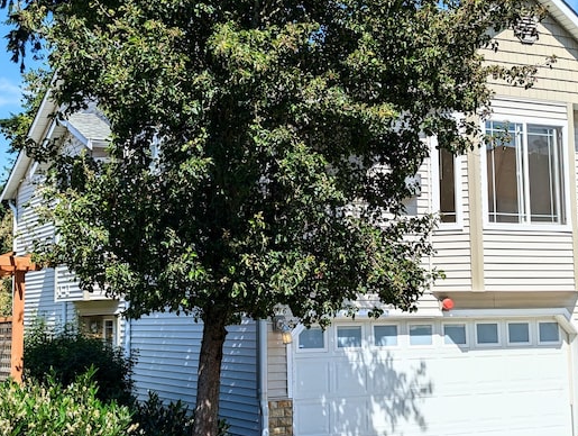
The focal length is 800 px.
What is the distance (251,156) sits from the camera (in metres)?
7.20

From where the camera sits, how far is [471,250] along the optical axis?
479 inches

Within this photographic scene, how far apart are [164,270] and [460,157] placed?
6437 millimetres

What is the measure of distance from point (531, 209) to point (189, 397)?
628 centimetres

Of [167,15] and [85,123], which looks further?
[85,123]

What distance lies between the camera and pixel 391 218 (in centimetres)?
1177

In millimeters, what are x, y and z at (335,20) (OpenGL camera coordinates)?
(453, 1936, -7843)

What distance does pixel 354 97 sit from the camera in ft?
25.9

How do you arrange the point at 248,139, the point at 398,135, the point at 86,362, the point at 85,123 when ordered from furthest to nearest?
the point at 85,123
the point at 86,362
the point at 398,135
the point at 248,139

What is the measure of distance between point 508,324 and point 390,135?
18.7 ft

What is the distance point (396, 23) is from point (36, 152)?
396 centimetres

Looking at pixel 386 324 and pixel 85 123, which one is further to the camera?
pixel 85 123

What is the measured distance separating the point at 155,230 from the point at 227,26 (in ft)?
6.51

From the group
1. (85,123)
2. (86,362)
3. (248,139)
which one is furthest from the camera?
(85,123)

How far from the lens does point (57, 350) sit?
11.8 metres

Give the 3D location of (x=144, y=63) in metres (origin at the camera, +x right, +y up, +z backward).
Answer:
(-1.26, 1.34, -6.98)

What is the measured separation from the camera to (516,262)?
40.8ft

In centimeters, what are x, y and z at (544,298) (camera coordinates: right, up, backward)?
(418, -131, -1296)

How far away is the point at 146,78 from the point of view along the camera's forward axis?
706cm

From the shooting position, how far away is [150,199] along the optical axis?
24.7 feet

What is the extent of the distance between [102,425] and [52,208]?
2.23 m

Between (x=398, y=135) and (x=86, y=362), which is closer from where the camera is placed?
(x=398, y=135)

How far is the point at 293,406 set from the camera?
11.2 m
